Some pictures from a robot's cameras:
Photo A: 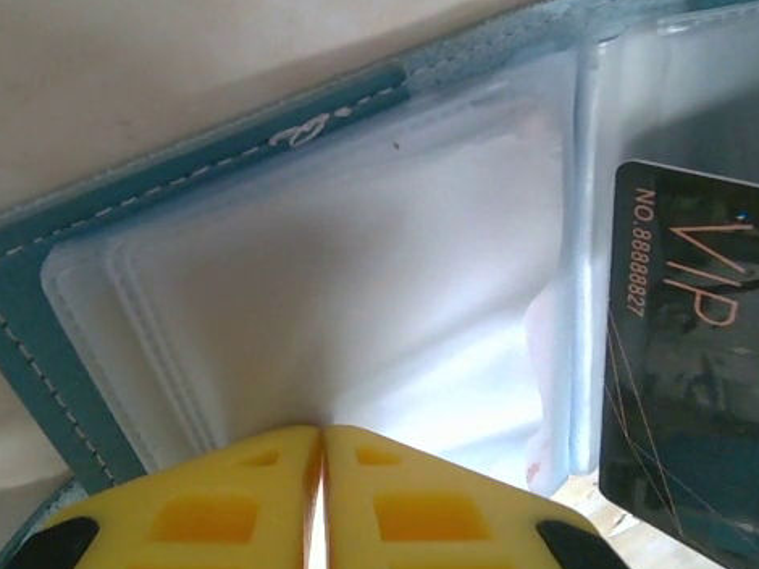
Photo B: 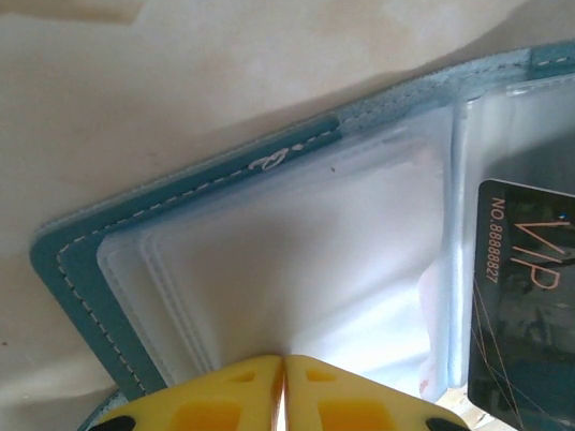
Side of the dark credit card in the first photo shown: right.
